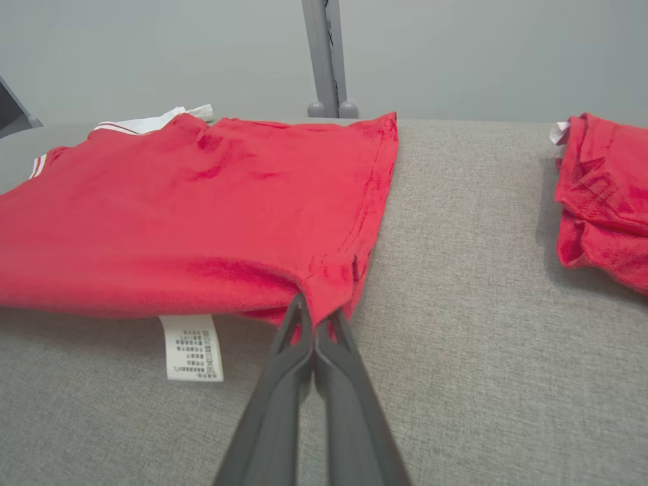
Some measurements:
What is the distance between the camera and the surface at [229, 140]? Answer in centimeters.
32.3
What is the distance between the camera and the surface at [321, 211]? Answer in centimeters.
23.7
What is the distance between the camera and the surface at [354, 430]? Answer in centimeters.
5.9
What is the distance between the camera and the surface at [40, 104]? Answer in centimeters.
93.9
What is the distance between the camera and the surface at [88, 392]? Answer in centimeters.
17.3
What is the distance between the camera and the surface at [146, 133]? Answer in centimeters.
39.1
